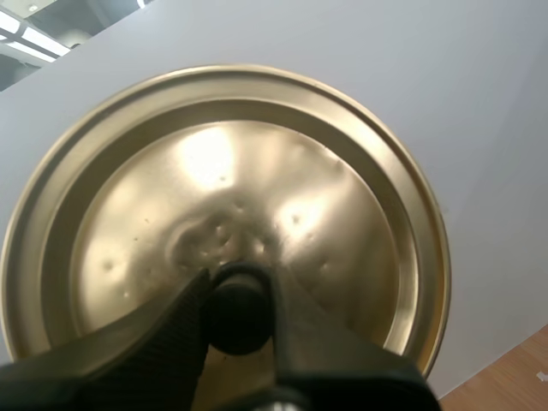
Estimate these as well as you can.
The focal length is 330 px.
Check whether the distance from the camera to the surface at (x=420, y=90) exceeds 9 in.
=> yes
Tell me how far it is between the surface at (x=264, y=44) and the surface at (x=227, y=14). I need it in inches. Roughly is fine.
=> 2 in
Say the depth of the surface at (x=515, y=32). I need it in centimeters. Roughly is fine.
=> 47 cm
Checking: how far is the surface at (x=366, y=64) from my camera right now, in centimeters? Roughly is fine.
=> 43 cm
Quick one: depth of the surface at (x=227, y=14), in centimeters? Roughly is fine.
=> 39 cm
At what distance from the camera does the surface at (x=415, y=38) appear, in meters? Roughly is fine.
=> 0.44 m
